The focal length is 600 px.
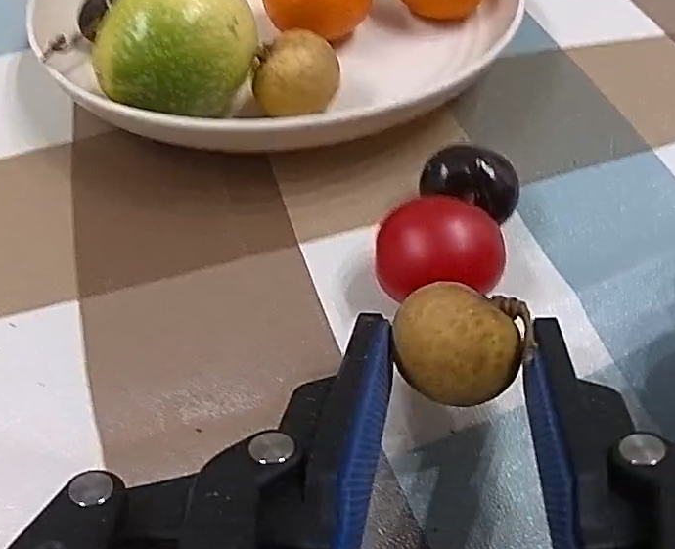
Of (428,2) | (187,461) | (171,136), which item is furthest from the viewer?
(428,2)

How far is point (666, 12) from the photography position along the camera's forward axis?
0.294m

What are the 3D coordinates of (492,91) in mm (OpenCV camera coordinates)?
(65, -78, 243)

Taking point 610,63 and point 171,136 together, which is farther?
point 610,63

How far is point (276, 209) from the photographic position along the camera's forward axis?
210 millimetres

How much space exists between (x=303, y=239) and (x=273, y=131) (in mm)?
37

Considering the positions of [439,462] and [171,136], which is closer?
[439,462]

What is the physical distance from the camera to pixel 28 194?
0.692 feet

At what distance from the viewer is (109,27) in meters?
0.186

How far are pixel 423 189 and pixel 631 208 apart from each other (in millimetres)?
84

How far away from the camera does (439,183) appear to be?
18.7cm

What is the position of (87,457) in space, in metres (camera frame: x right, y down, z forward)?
(-0.073, 0.054, 0.158)

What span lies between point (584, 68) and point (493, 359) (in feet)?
0.647

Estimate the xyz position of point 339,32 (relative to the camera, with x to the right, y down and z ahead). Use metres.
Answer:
(-0.001, -0.102, 0.242)

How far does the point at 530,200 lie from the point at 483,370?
0.110m

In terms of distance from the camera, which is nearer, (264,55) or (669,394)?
(669,394)

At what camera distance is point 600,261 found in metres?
0.194

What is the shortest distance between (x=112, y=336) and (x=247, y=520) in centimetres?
12.5

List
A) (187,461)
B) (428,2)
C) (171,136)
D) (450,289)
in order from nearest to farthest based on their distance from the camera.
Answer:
(450,289) → (187,461) → (171,136) → (428,2)

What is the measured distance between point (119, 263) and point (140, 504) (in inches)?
5.09

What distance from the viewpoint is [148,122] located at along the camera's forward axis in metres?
0.188

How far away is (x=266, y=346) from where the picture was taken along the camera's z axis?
0.590 ft

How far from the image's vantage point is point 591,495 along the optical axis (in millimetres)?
72
